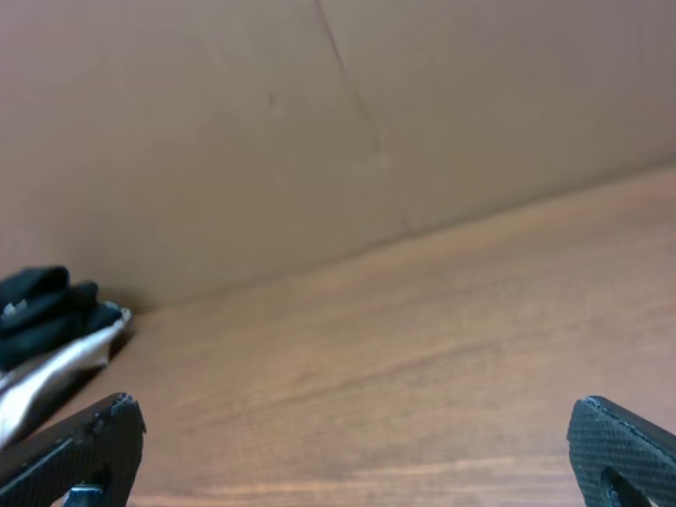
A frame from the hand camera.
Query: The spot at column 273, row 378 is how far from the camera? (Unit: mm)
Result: about 478 mm
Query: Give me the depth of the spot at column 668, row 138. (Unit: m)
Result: about 0.518 m
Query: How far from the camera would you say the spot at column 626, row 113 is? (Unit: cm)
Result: about 51.2 cm
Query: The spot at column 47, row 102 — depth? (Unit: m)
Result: about 0.635 m
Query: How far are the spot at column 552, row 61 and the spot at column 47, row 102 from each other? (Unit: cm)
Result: about 65.3 cm
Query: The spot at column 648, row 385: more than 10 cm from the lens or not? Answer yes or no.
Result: yes
